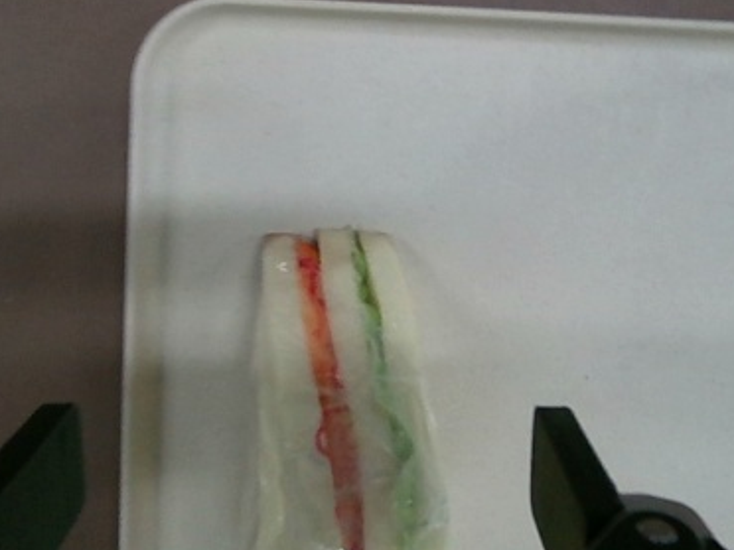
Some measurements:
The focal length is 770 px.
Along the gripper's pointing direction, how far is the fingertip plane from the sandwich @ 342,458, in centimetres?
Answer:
7.0 centimetres.
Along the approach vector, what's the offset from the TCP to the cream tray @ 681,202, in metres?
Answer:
0.133 metres.
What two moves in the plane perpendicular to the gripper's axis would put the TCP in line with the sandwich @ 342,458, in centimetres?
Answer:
Right 0.4 centimetres / down 5.0 centimetres.
